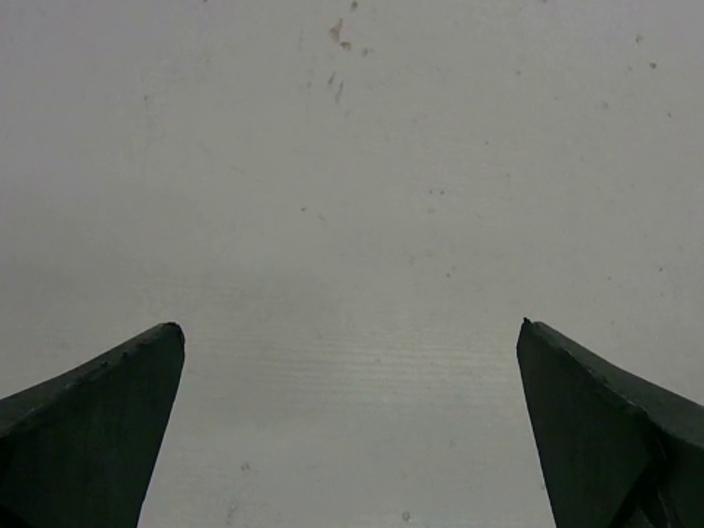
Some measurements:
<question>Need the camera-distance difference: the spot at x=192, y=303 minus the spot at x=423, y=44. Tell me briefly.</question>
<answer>Something like -8.2 cm.</answer>
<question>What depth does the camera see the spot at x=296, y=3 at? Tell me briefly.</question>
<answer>Somewhere near 41.0 cm.</answer>
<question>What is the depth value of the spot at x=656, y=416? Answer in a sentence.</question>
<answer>It's about 8.3 cm away.</answer>
